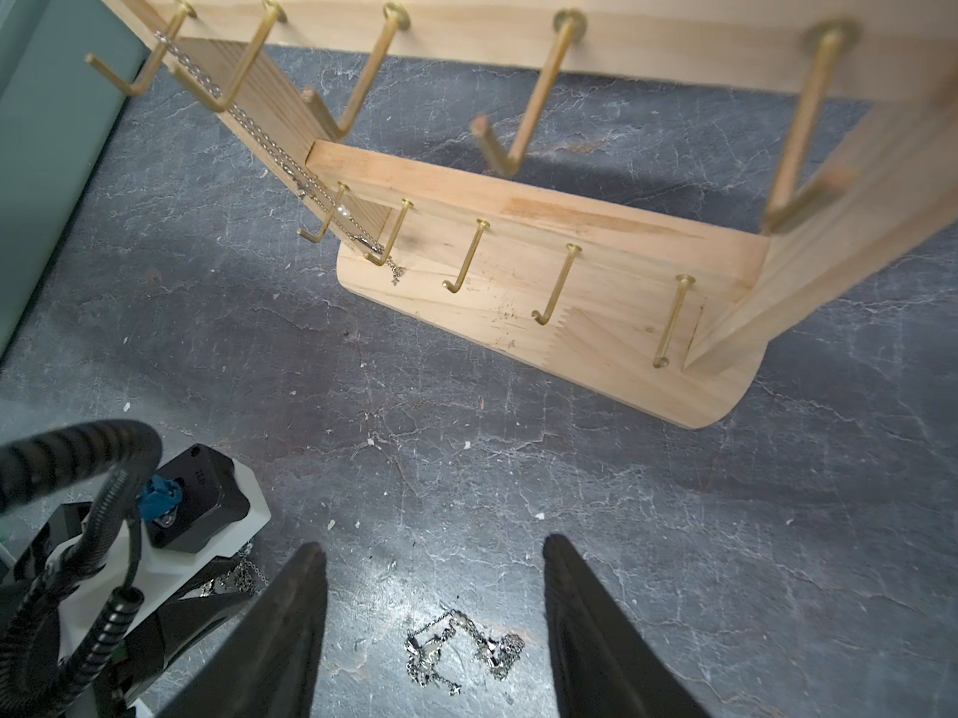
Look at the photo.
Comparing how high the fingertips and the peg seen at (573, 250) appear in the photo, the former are lower.
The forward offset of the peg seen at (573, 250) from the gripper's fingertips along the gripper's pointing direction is 0.099 m.
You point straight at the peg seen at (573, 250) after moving 0.056 m to the right and 0.048 m up.
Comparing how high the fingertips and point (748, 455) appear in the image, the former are lower.
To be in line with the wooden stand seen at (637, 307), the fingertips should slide 0.112 m to the right.
